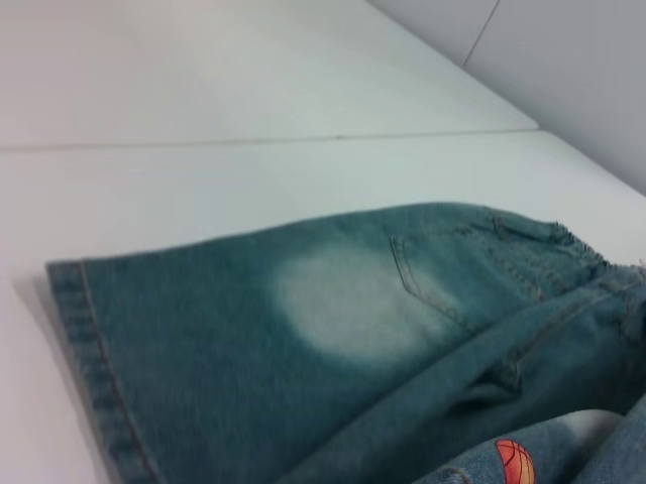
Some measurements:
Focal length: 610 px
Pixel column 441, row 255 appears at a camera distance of 0.519 m.
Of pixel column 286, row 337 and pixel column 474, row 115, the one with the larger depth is pixel column 474, row 115.
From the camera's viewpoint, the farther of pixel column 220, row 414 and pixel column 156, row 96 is pixel column 156, row 96.
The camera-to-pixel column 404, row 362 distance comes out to 0.392 m.
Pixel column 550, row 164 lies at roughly 0.835 m from the camera.
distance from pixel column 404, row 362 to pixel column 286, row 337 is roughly 0.081 m
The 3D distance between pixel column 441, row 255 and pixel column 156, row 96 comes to 0.286 m.
